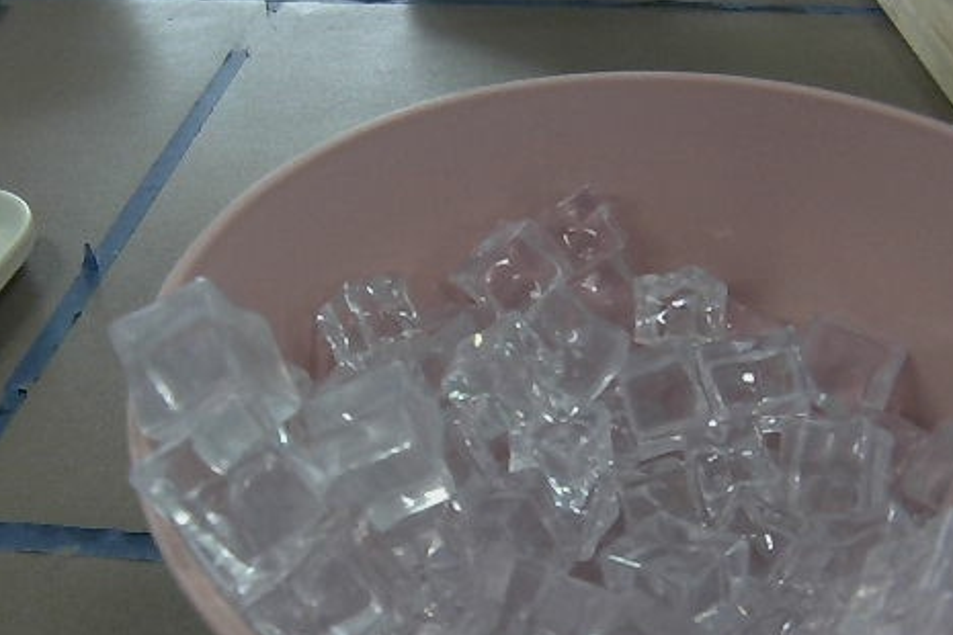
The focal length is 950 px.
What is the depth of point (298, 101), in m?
0.456
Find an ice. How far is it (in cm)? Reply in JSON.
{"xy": [191, 349], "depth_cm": 15.8}
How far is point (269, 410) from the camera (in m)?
0.159
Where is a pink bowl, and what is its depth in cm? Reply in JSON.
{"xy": [874, 216], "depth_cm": 24.0}
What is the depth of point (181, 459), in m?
0.146
